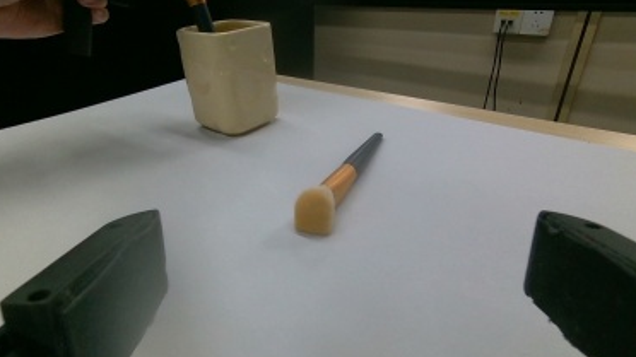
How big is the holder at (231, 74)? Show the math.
True size ≈ 13.6 cm
Edge pixels: (221, 20), (243, 134)
Size in the image = √((243 − 221)² + (134 − 20)²) = 116 px
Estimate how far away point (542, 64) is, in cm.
124.8
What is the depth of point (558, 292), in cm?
8.0
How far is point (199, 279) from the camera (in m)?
0.227
